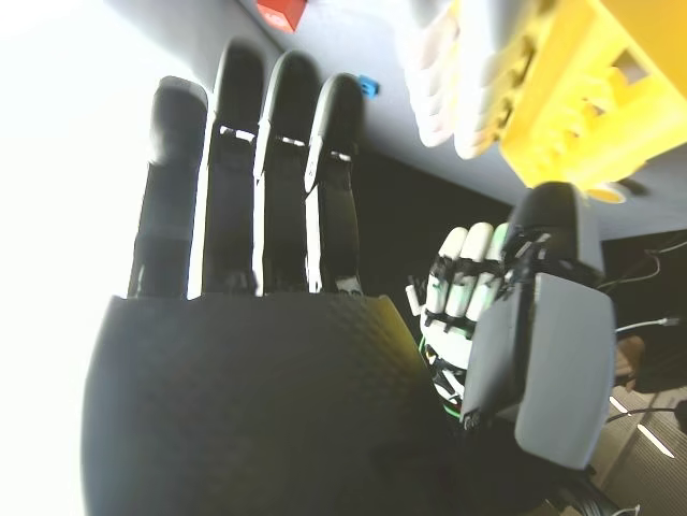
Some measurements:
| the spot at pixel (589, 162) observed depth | 0.249 metres |
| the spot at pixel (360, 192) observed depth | 0.822 metres |
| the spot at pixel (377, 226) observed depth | 0.812 metres |
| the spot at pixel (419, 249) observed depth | 0.806 metres |
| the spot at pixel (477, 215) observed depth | 0.807 metres |
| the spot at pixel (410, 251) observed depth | 0.807 metres |
